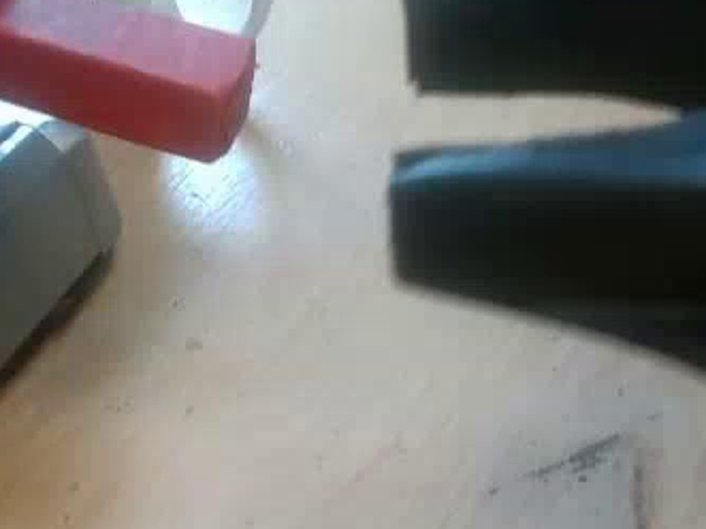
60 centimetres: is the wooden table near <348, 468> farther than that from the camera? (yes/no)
no

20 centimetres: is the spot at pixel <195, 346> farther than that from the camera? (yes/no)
yes

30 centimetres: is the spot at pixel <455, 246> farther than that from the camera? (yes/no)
no

